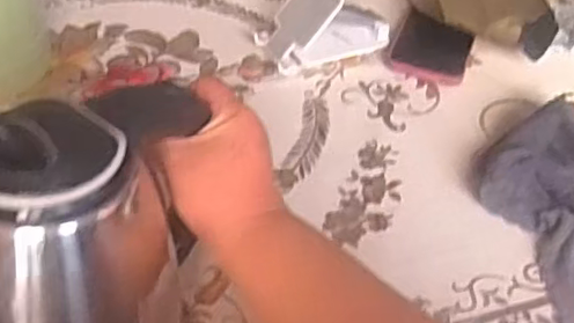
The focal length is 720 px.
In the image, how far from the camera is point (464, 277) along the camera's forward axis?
1.854 feet

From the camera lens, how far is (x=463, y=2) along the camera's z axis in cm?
73.4

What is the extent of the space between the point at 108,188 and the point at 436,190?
342 millimetres

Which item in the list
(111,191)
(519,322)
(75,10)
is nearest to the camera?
(111,191)

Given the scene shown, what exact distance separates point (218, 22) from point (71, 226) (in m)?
0.454

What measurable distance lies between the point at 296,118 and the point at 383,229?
0.474 ft

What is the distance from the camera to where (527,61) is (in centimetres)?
75.0

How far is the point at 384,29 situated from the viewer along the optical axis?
76.4 centimetres

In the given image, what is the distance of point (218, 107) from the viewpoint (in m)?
0.453

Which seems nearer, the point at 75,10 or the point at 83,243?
the point at 83,243

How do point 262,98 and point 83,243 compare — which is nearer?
point 83,243

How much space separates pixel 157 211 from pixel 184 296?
0.473 feet

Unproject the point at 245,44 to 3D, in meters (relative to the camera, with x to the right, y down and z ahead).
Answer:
(-0.043, -0.124, 0.752)

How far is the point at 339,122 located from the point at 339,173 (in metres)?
0.067

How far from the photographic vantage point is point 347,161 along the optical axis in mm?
641

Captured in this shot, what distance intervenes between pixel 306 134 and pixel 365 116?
0.065 m

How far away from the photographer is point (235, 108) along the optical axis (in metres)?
0.457

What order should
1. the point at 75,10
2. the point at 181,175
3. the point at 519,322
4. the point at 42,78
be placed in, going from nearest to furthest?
1. the point at 181,175
2. the point at 519,322
3. the point at 42,78
4. the point at 75,10

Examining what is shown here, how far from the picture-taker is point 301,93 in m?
0.699

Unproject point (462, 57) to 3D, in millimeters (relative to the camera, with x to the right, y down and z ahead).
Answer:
(190, -113, 775)

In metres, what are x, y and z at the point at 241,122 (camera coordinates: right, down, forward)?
(-0.029, -0.025, 0.449)

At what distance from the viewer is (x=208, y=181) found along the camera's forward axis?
430 millimetres

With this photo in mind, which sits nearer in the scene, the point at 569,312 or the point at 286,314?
the point at 286,314
